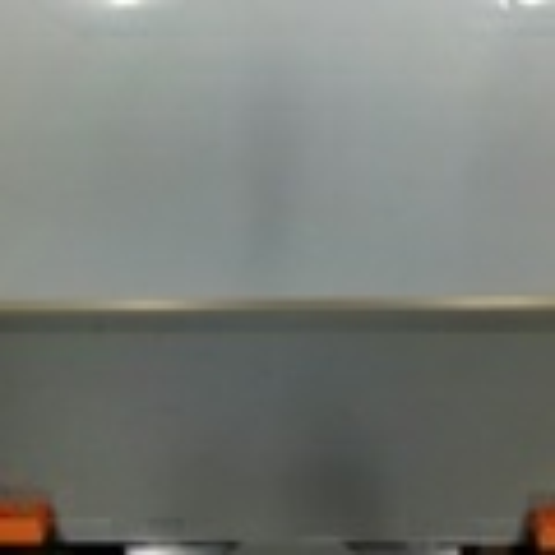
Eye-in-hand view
Q: How far does pixel column 275, row 501 lie from the point of view of this shot in cm? Reply in plain English.
A: From the lens, pixel column 275, row 501 is about 37.8cm away.
Q: Tell me the distance from the viewpoint to pixel column 279, row 76. Give it in cm. Reply in plain English.
A: The camera depth at pixel column 279, row 76 is 28.8cm.
Q: Give me the direct distance from the table located at column 279, row 404 to the board located at column 279, row 164. Give it in cm. Reply in plain English.
A: The actual distance between the table located at column 279, row 404 and the board located at column 279, row 164 is close to 12.7cm.
Q: Please report the distance between the lens and the board located at column 279, row 164. Give it in cm. Reply in plain English.
A: From the viewpoint of this photo, the board located at column 279, row 164 is 30.0cm away.
Q: Pixel column 353, row 34 or the table located at column 279, row 404: which one is nearer the camera? Reply in plain English.
A: Out of pixel column 353, row 34 and the table located at column 279, row 404, closest to the camera is pixel column 353, row 34.
Q: camera to pixel column 446, row 94 longer than camera to pixel column 187, row 413?
A: no
Q: What's the distance to pixel column 131, row 228 from the camera position in cm? Reply in plain English.
A: Along the camera's viewing axis, pixel column 131, row 228 is 31.2cm out.
